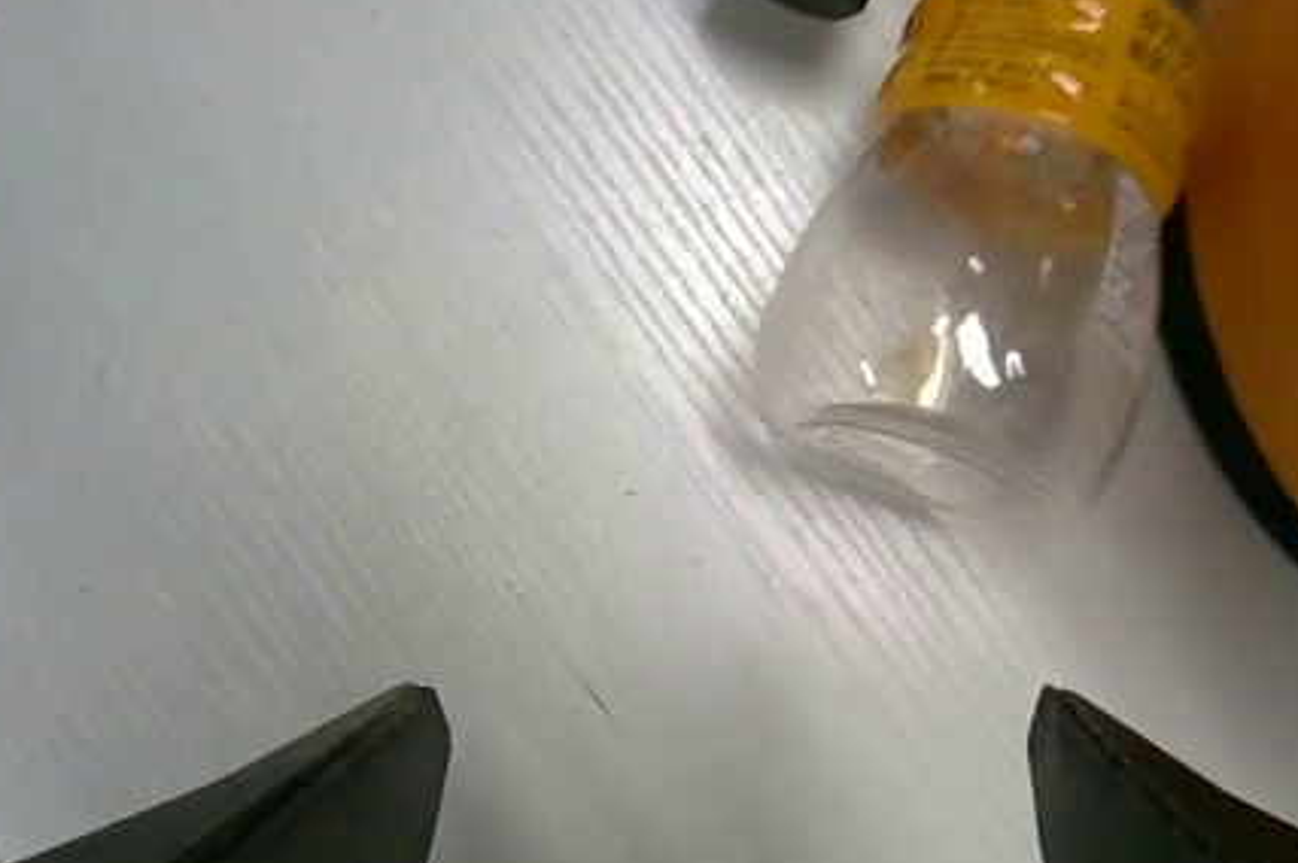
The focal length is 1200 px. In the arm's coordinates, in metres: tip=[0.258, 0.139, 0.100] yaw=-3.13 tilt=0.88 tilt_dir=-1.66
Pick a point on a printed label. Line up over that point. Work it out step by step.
Printed label: at (1071, 44)
Spot straight below the gripper: (700, 662)
Error right in the picture ≈ 0.057 m
Error up in the picture ≈ 0.104 m
Picture right, in the arm's axes = (cos(yaw), sin(yaw)) = (cos(-3.13), sin(-3.13)) = (-1.000, -0.012)
Picture up, in the arm's axes = (-sin(yaw), cos(yaw)) = (0.012, -1.000)
Move = error right * picture right + error up * picture up = 0.057 * (-1.000, -0.012) + 0.104 * (0.012, -1.000) = (-0.056, -0.105) m
Target = tip + move = (0.258, 0.139) + (-0.056, -0.105) = (0.202, 0.034) m
Length of the move = sqrt((-0.056)^2 + (-0.105)^2) = 0.119 m
Already lined up (within 0.02 m)? 0.119 >= 0.02, so no
